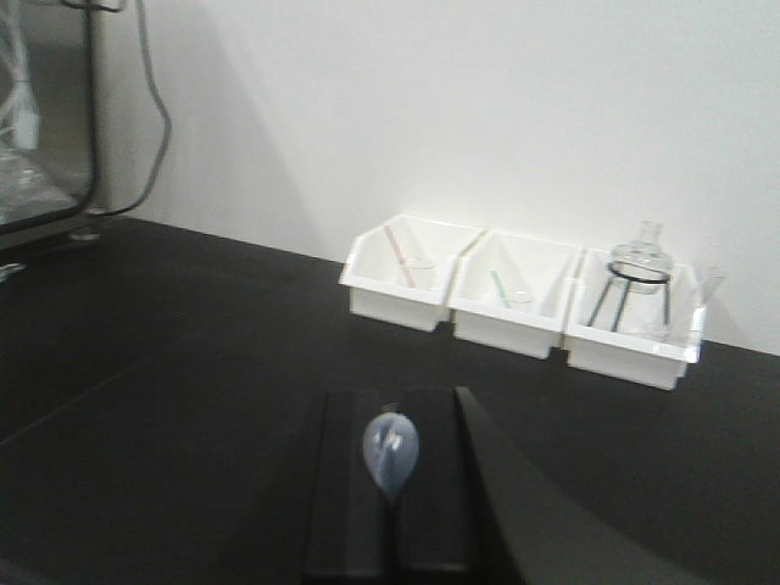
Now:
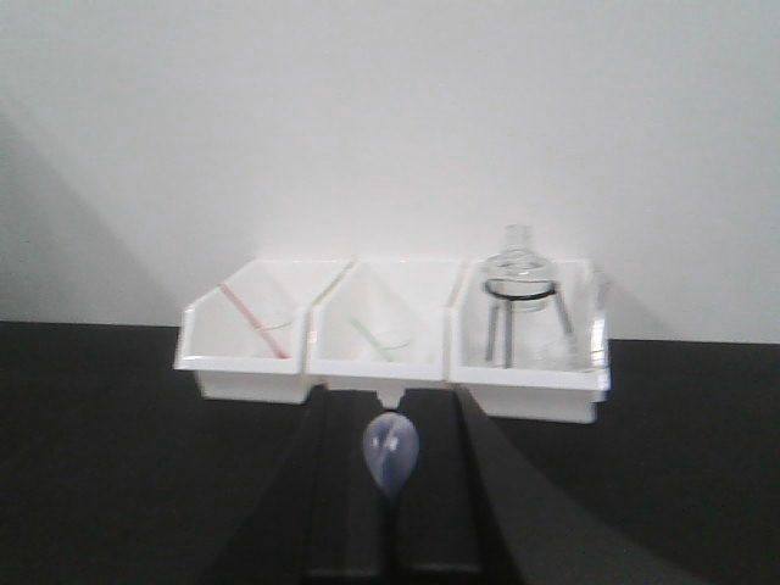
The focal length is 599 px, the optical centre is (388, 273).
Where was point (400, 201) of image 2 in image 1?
[538, 187]
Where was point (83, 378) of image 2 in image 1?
[253, 279]
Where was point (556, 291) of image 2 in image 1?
[667, 282]
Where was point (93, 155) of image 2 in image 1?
[288, 102]
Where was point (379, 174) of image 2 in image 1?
[526, 162]
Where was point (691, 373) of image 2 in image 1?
[763, 374]
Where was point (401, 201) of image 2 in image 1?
[539, 187]
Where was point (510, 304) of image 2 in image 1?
[627, 283]
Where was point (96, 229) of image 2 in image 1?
[274, 164]
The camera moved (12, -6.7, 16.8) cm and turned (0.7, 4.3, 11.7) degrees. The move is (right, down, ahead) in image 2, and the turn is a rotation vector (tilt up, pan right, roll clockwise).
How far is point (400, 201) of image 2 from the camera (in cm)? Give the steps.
Same point in image 1: (538, 187)
Lens distortion: small
With the camera's turn undone = (538, 187) rotated by (-0.7, -4.3, -11.7) degrees = (472, 172)
Shift in x = 472 − 400 = 72 px
Pixels from centre = 472 − 388 = 84 px
Depth = (focal length × move right − pixels from centre × move ahead) ÷ shift = (599 × 12 − 84 × 16.8) ÷ 72 = (7188 − 1411.2) ÷ 72 = 5776.8 ÷ 72 = 80.2 cm
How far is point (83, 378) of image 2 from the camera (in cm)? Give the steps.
Same point in image 1: (253, 279)
Lens distortion: small
With the camera's turn undone = (253, 279) rotated by (-0.7, -4.3, -11.7) degrees = (210, 319)
Shift in x = 210 − 83 = 127 px
Pixels from centre = 210 − 388 = -178 px
Depth = (focal length × move right − pixels from centre × move ahead) ÷ shift = (599 × 12 − (-178) × 16.8) ÷ 127 = (7188 − (-2990.4)) ÷ 127 = 10178.4 ÷ 127 = 80.1 cm
